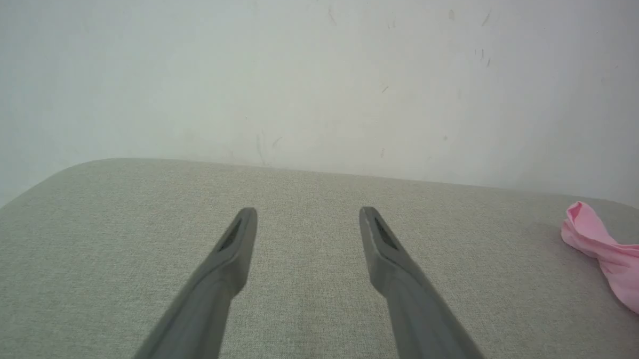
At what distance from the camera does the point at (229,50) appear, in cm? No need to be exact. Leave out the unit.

45

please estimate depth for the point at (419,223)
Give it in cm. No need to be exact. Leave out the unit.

31

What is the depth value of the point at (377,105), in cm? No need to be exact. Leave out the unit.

51

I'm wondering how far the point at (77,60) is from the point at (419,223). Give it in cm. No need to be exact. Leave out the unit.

63

